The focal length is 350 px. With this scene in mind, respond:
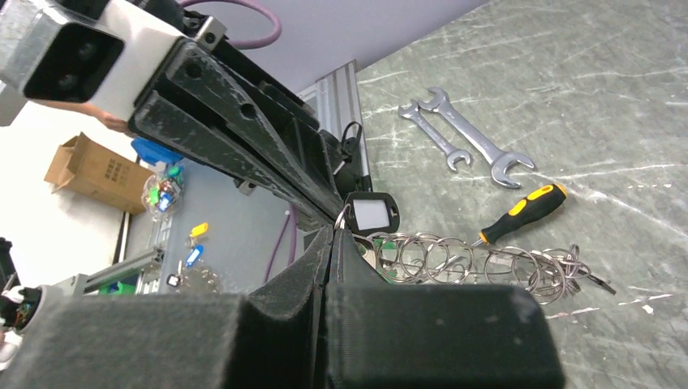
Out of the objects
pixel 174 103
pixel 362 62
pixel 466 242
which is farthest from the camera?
pixel 362 62

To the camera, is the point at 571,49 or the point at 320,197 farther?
the point at 571,49

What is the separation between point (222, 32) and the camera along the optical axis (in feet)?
0.633

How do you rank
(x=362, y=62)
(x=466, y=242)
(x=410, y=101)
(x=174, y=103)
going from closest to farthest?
(x=174, y=103), (x=466, y=242), (x=410, y=101), (x=362, y=62)

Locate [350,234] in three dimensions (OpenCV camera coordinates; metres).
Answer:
(0.000, 0.016, 0.133)

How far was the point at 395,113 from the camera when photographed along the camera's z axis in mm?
590

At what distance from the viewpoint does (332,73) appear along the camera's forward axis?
727mm

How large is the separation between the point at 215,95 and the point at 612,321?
0.391m

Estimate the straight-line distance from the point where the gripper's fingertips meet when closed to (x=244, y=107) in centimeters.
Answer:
9.4

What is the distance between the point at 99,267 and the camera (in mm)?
2309

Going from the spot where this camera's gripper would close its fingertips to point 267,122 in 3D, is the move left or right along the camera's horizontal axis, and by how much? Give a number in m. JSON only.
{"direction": "left", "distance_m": 0.040}

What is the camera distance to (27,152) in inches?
88.29

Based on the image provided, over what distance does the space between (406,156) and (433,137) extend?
49 mm

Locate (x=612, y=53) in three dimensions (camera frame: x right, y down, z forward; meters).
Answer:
(0.332, -0.176, 0.441)

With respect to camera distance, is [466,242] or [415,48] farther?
[415,48]

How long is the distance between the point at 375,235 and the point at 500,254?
30.0 centimetres

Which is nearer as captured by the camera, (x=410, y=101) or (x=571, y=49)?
(x=571, y=49)

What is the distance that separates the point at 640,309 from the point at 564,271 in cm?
6.7

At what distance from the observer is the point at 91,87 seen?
180mm

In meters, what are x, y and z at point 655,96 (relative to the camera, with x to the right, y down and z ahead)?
(0.345, -0.110, 0.394)

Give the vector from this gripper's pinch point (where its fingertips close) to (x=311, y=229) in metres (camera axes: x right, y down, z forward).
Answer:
(-0.057, 0.041, 0.420)

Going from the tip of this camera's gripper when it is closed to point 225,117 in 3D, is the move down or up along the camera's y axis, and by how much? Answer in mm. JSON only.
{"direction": "up", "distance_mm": 60}

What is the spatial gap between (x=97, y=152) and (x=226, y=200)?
222.3cm

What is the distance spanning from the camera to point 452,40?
23.40 inches

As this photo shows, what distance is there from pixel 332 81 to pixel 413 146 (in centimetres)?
27.0

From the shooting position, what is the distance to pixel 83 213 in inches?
93.36

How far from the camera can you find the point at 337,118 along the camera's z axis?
0.656m
